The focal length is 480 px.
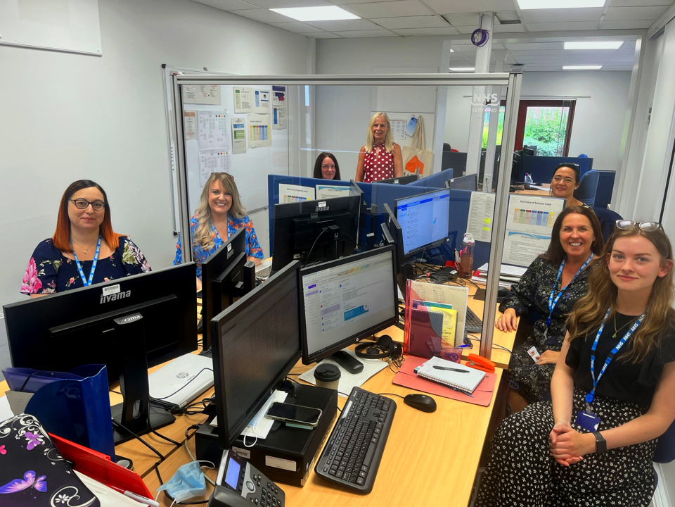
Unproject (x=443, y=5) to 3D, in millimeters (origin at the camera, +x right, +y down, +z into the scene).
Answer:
(896, -2092, 4031)

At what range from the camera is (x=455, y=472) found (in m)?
1.31

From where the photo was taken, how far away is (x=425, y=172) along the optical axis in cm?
538

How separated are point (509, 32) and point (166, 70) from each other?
3712 millimetres

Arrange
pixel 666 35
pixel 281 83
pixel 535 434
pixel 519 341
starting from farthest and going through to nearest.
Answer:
pixel 666 35, pixel 519 341, pixel 281 83, pixel 535 434

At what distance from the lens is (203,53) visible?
4.18 meters

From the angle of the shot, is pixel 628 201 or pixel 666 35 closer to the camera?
pixel 666 35

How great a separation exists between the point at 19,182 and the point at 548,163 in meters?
6.83

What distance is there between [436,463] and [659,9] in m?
4.53

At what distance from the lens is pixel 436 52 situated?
220 inches

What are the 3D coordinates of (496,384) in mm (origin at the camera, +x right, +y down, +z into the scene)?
(585, 482, 1750)

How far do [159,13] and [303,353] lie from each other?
321cm

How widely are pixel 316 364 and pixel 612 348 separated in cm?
108

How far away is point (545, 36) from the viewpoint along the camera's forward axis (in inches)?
208

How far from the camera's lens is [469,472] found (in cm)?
131

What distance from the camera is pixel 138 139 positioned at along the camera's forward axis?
140 inches

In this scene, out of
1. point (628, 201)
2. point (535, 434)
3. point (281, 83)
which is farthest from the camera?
point (628, 201)

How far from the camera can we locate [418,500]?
1.21 meters

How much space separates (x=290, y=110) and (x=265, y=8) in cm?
123

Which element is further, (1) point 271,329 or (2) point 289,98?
(2) point 289,98

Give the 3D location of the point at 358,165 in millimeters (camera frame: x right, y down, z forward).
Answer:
(178, -756, 4078)

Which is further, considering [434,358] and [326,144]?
[326,144]

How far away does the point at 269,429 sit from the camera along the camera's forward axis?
4.17ft
